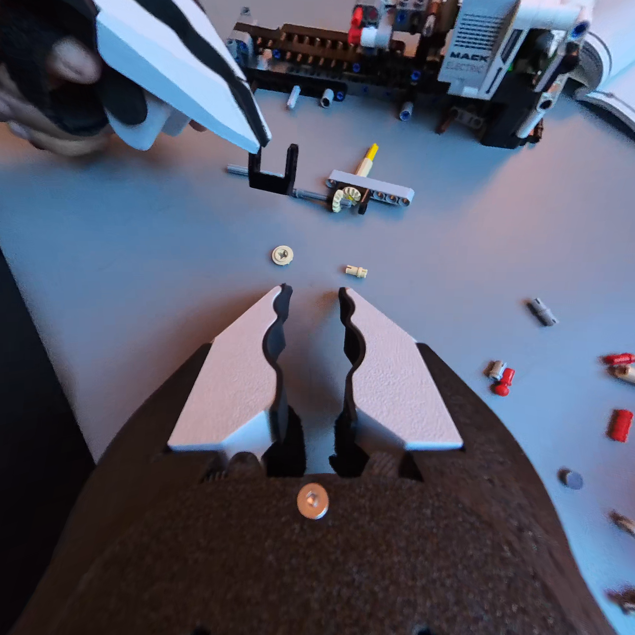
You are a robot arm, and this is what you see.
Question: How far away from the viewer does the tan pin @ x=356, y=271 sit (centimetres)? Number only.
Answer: 15.6

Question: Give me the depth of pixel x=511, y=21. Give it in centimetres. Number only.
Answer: 12.3

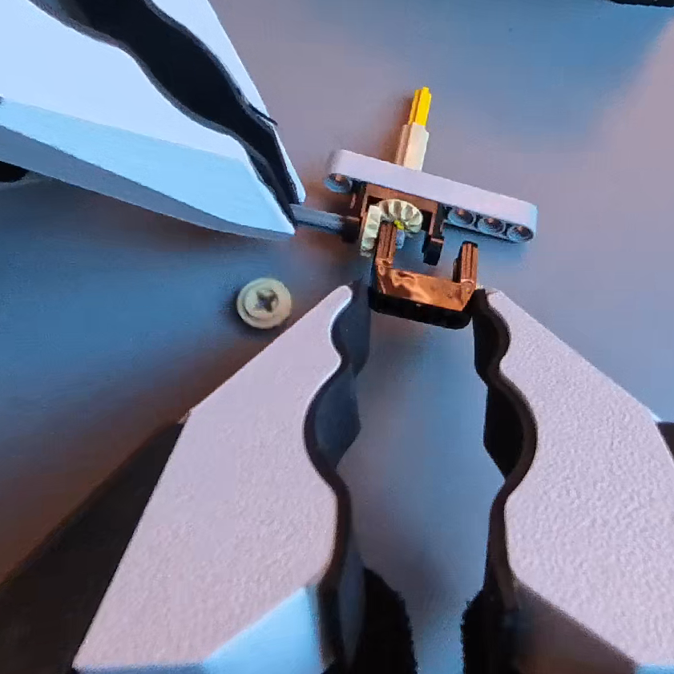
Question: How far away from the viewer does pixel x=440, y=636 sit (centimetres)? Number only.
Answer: 13.6

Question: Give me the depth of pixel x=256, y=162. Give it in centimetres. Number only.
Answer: 14.2

